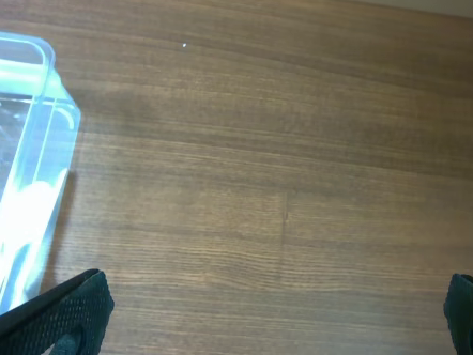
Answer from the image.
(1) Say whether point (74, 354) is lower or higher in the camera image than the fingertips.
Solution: lower
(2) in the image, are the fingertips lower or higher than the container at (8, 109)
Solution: lower
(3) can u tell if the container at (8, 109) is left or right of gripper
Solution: left
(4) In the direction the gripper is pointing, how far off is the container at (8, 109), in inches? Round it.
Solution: 11
